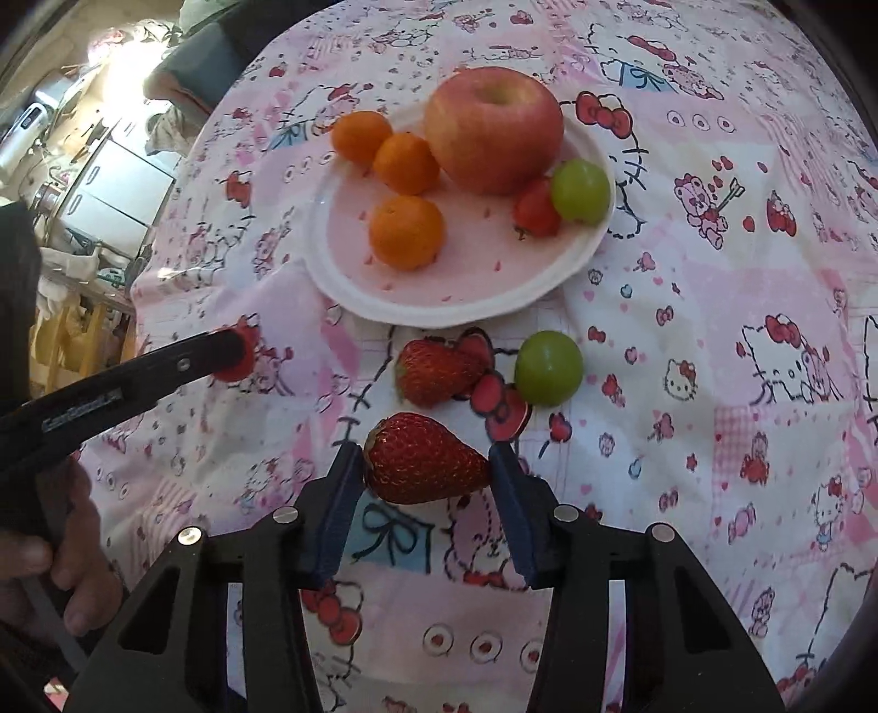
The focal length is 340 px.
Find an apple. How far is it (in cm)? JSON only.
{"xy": [494, 129], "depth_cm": 13.5}
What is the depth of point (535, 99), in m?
0.13
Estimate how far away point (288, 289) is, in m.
0.21
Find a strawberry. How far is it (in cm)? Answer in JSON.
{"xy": [426, 458], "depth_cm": 10.9}
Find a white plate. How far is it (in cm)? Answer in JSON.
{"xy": [439, 310], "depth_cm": 16.3}
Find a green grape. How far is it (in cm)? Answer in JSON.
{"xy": [547, 366], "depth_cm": 13.3}
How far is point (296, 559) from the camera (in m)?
0.06
